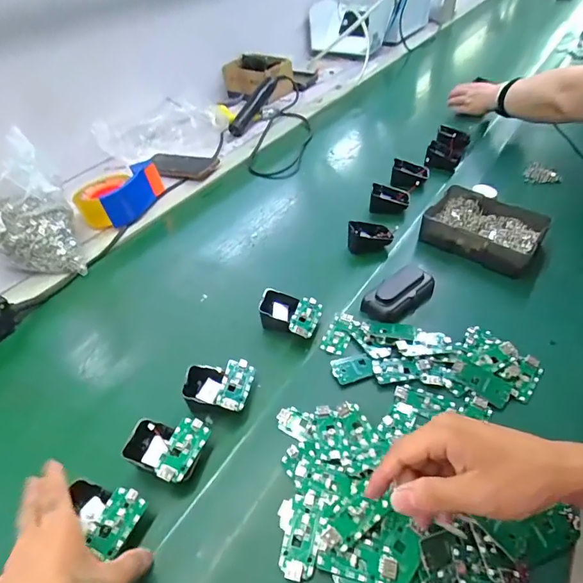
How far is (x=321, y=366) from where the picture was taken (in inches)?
19.74

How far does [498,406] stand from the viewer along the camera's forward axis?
0.460 meters

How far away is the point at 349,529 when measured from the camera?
0.361 m

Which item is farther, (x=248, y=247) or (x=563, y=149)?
(x=563, y=149)

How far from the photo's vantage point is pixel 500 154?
0.919m

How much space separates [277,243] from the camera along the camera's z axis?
2.398 ft

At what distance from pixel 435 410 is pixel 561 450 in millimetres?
167

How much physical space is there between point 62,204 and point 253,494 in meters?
0.544

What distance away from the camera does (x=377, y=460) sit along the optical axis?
1.308 ft

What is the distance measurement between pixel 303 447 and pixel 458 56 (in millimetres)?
1779

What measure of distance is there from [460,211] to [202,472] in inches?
21.51

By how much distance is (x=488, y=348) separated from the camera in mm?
501

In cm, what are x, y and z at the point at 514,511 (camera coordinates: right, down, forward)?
(14.6, 14.4, 28.0)

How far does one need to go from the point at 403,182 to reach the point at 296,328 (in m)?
0.438

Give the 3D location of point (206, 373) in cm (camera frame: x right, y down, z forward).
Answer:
(-9.6, 9.3, 48.1)

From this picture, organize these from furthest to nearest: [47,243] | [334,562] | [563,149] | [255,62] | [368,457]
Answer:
[255,62] → [563,149] → [47,243] → [368,457] → [334,562]

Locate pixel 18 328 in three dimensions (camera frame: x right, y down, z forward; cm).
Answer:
(-38.3, 5.3, 59.9)

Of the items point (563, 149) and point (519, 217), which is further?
point (563, 149)

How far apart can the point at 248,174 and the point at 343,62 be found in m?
0.749

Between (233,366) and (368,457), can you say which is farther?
(233,366)

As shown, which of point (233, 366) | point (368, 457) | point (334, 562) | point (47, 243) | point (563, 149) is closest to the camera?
point (334, 562)

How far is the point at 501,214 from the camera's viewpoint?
2.234ft

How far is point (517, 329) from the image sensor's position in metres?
0.692
